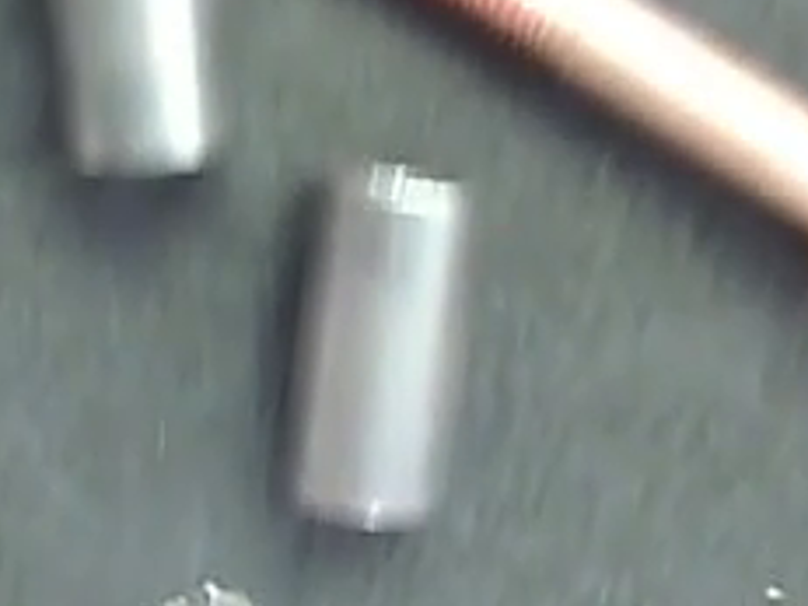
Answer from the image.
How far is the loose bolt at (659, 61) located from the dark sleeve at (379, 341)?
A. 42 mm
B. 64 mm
A. 42 mm

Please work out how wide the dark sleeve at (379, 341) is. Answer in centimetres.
1.9 cm

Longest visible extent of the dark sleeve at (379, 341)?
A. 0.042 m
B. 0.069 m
A. 0.042 m

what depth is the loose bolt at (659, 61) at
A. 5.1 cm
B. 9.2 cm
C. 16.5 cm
C. 16.5 cm

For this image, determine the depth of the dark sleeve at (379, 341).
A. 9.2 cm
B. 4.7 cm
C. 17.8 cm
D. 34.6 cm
C. 17.8 cm

